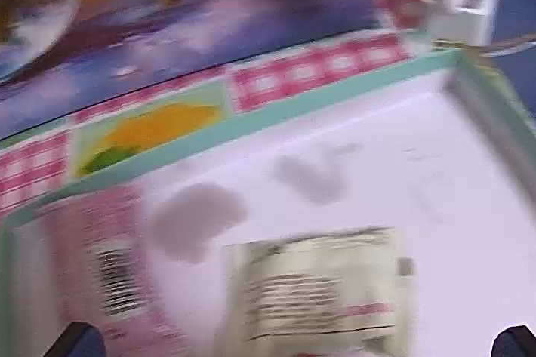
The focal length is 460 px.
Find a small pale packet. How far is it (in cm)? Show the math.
Location: (317, 293)
Edge pixels: (309, 235), (318, 355)
Size in pixels = √((318 − 309)² + (355 − 235)²) = 120 px
Real size ≈ 5.4 cm
Depth = focal length × real size ÷ size in pixels = 460 × 5.4 ÷ 120 = 20.7 cm
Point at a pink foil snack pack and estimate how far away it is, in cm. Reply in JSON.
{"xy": [107, 290], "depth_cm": 19.1}
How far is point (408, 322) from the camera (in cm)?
18.1
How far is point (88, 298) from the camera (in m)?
0.189
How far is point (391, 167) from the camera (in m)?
0.248
